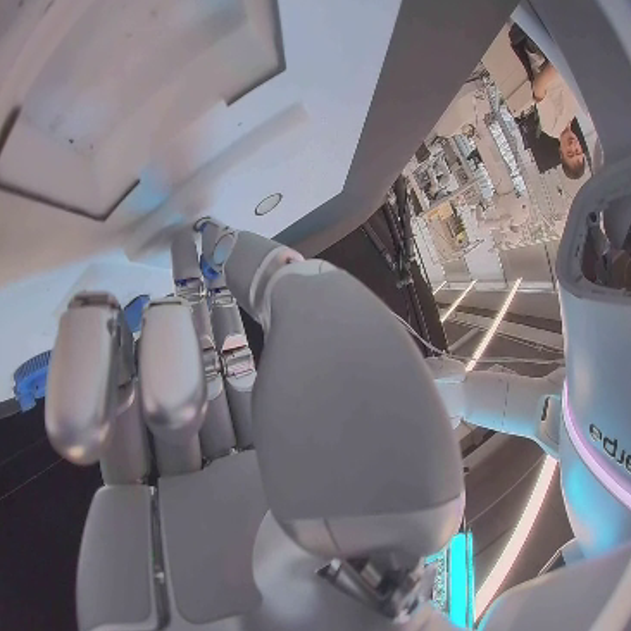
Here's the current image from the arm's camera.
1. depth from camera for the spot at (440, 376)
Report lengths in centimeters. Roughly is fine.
approx. 42 cm
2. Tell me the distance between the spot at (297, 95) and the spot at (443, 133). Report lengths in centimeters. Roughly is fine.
approx. 258 cm
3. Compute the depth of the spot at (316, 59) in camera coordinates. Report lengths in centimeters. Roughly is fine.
approx. 7 cm
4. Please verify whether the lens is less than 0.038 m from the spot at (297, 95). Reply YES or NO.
NO
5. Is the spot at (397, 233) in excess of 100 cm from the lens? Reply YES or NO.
NO
